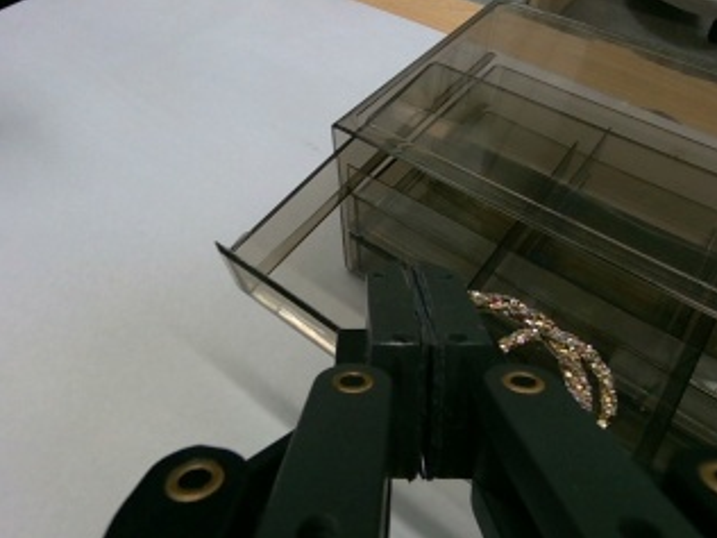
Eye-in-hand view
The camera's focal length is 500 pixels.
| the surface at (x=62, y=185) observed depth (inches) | 13.2 |
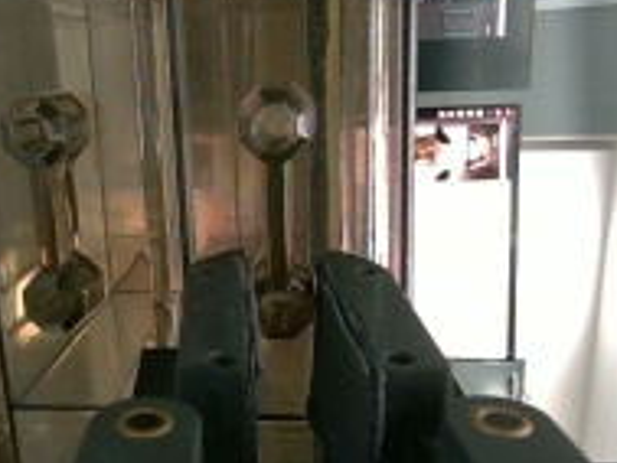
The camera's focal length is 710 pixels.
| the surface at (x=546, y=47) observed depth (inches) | 70.4 |
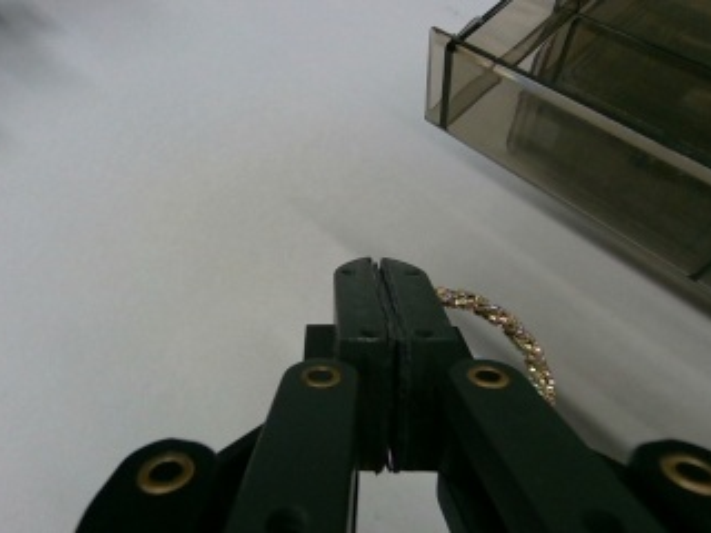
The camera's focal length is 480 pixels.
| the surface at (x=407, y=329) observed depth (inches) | 3.1 |
